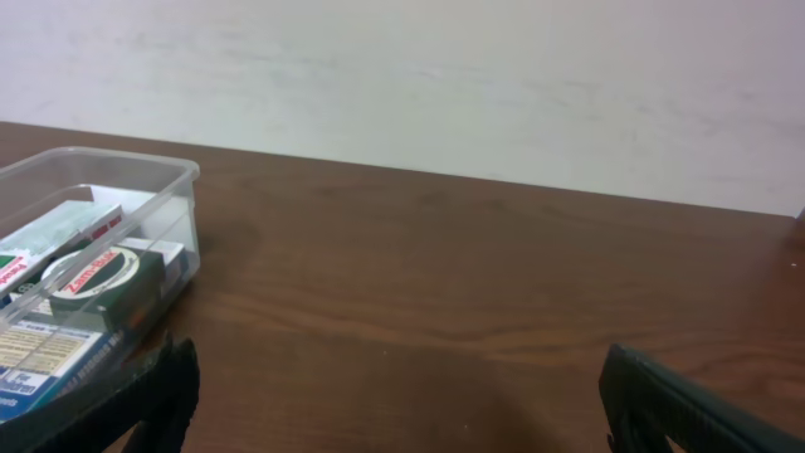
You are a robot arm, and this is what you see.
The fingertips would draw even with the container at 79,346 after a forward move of 5.1 inches.
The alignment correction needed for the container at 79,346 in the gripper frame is 8.0 inches to the left and 4.2 inches down.
